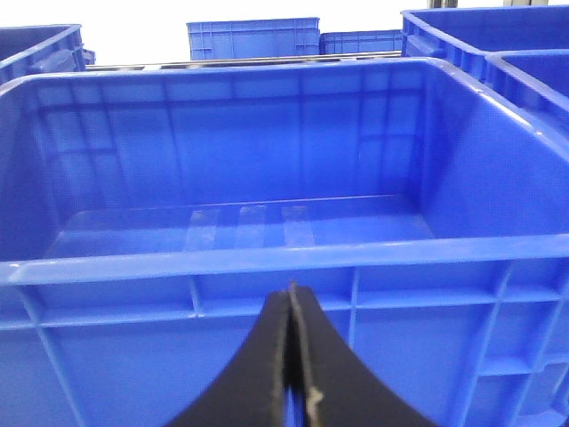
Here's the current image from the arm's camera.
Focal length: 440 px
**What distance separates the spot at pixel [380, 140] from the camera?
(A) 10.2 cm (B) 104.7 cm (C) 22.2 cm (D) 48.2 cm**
D

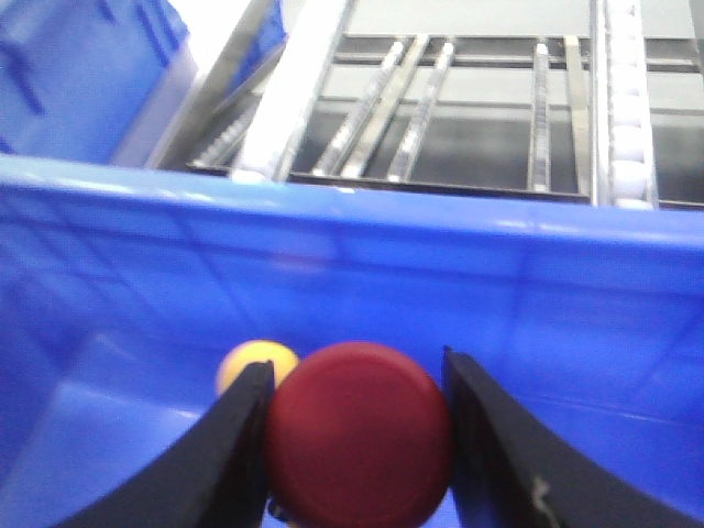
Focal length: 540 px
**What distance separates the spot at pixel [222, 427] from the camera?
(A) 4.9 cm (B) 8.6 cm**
B

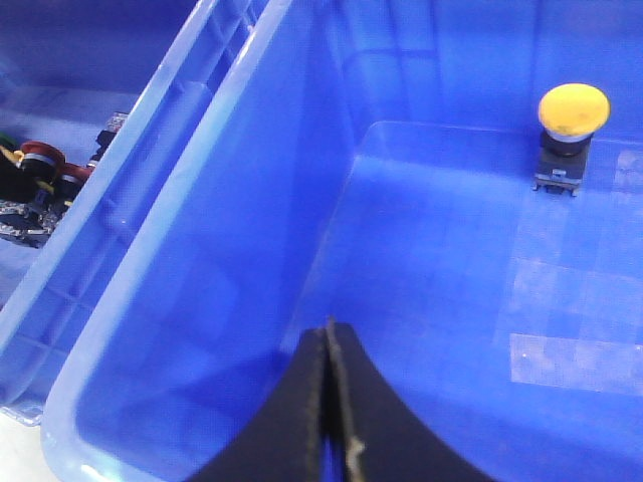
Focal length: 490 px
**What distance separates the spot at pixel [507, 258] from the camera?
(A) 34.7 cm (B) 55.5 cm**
A

